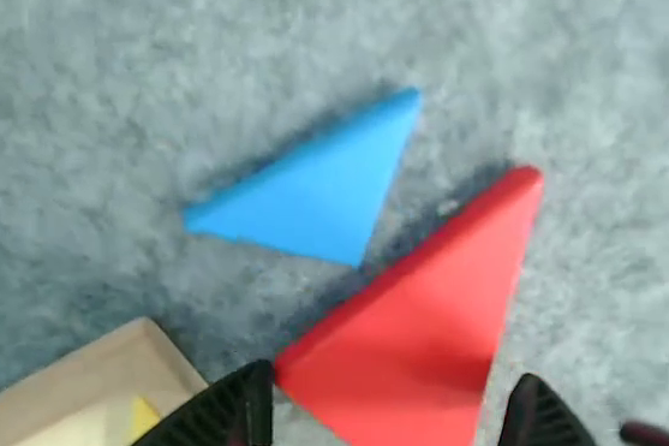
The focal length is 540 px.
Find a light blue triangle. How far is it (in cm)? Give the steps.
Pixel: (314, 203)
Endpoints: (296, 148), (360, 264)
Apparent span = sqrt((360 - 296)**2 + (264 - 148)**2) = 132 px
Physical span ~ 2.5 cm
Depth = focal length * physical span / apparent span = 540 * 2.5 / 132 = 10.2 cm
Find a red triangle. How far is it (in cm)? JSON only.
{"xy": [392, 370], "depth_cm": 11.4}
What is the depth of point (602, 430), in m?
0.142
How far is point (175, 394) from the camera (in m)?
0.118
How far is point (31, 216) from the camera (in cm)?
10.6
